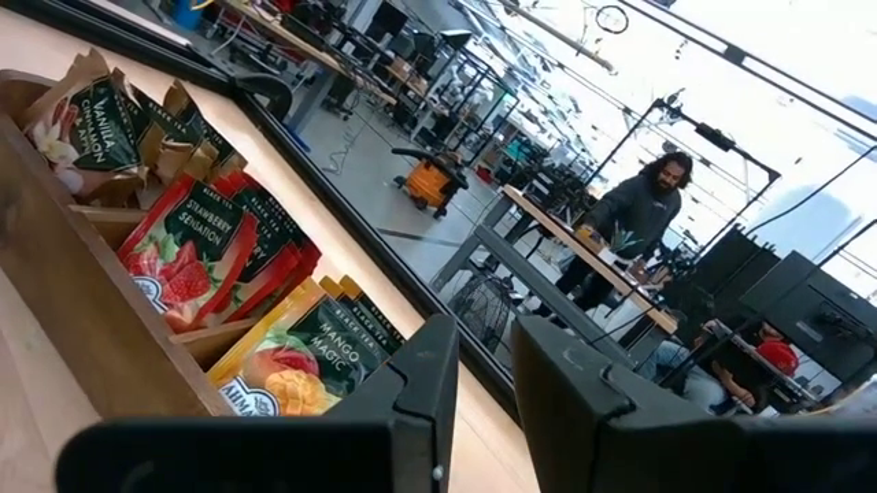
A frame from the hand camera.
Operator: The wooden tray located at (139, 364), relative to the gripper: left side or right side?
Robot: Left!
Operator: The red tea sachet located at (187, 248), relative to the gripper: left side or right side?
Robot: Left!
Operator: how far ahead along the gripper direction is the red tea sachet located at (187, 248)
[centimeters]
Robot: Looks like 8.3 centimeters.
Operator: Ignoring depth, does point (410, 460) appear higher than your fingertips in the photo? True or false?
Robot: False.
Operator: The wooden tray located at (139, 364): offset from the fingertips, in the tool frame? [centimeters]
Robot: You'd move 12.2 centimeters to the left, 4.1 centimeters down and 4.0 centimeters forward.
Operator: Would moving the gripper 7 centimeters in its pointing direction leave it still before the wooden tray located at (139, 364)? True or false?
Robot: False
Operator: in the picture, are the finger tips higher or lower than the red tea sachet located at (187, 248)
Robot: In the picture, the finger tips appear lower than the red tea sachet located at (187, 248).
